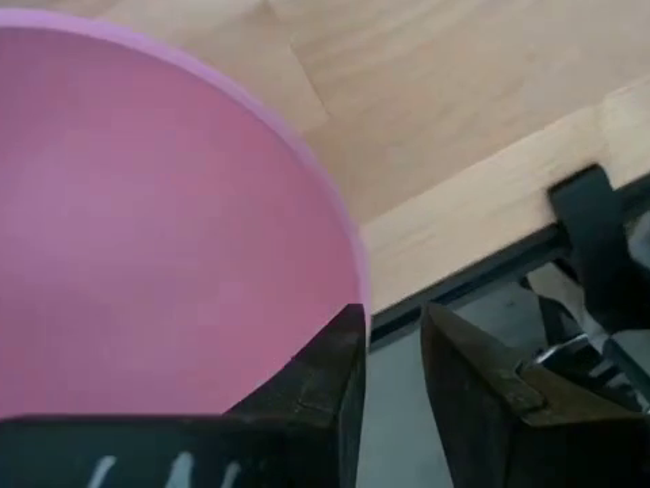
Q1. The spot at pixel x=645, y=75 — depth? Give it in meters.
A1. 0.185 meters.

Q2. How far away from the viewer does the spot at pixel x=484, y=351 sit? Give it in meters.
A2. 0.076 meters.

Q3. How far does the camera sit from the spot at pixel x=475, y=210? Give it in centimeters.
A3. 20.1 centimeters.

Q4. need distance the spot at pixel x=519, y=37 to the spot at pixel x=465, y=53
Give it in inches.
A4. 0.9 inches.

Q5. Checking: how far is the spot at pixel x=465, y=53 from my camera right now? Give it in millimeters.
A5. 173 millimeters.

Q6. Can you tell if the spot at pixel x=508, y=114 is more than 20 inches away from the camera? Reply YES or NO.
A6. NO.

